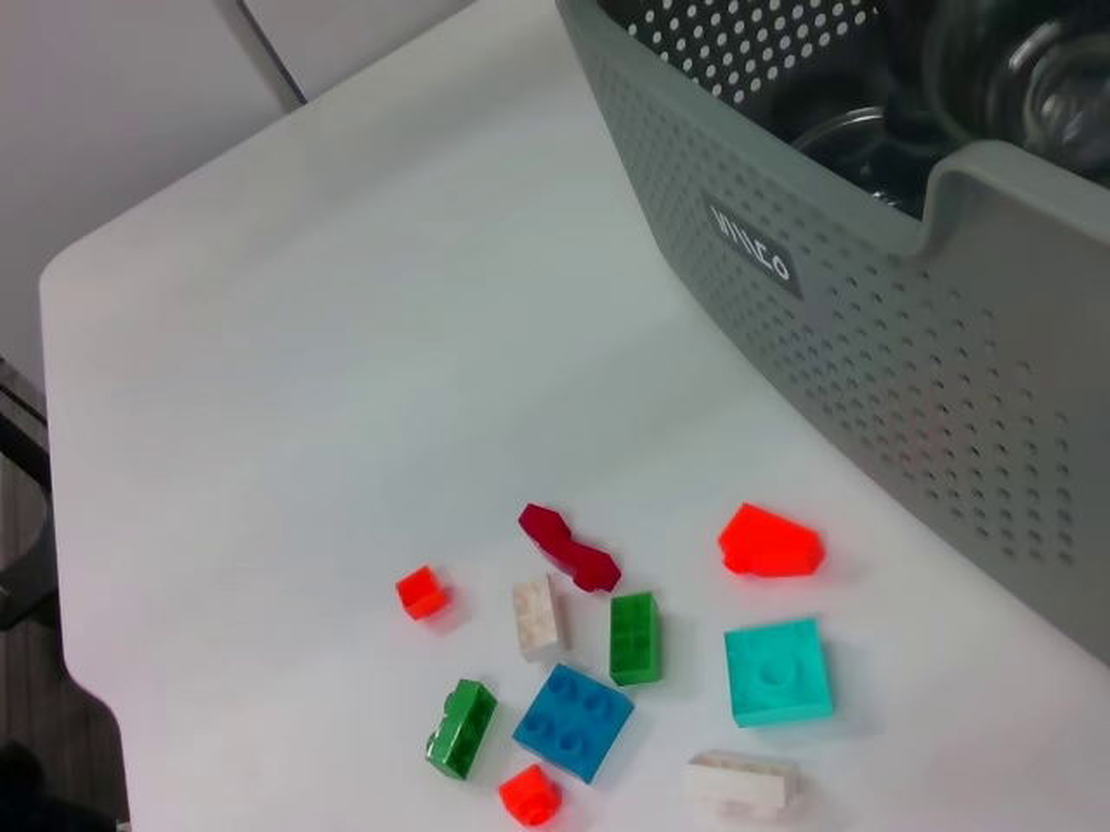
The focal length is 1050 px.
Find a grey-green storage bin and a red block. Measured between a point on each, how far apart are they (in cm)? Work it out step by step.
Grey-green storage bin: pixel (939, 345), depth ~ 27.0 cm
Red block: pixel (765, 545), depth ~ 37.3 cm
Offset across the image ~ 6.8 cm
Depth offset = 37.3 - 27.0 = 10.3 cm
Straight-line distance = sqrt(offset across the image**2 + depth offset**2) = sqrt(6.8**2 + 10.3**2) = 12.3 cm
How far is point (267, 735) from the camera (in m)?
0.419
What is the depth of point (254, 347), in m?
0.593
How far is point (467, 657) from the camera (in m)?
0.405
